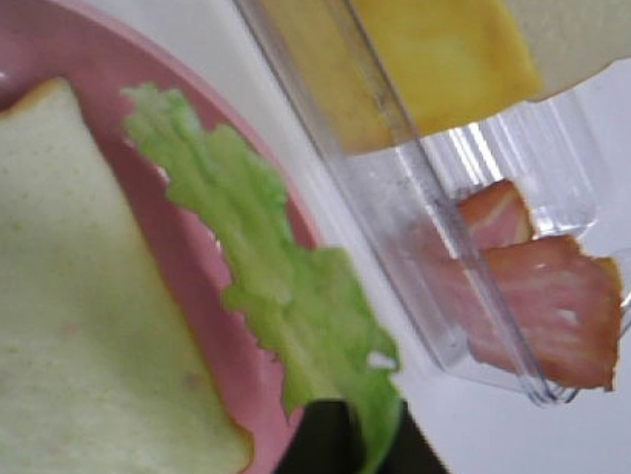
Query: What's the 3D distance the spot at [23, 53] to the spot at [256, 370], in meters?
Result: About 0.101 meters apart.
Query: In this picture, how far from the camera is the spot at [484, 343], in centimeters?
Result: Looks like 23.6 centimeters.
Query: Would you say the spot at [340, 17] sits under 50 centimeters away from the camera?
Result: yes
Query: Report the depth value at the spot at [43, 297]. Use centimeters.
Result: 16.9 centimeters, roughly.
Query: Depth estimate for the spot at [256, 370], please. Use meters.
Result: About 0.214 meters.
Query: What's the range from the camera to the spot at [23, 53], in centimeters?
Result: Somewhere near 18.6 centimeters.
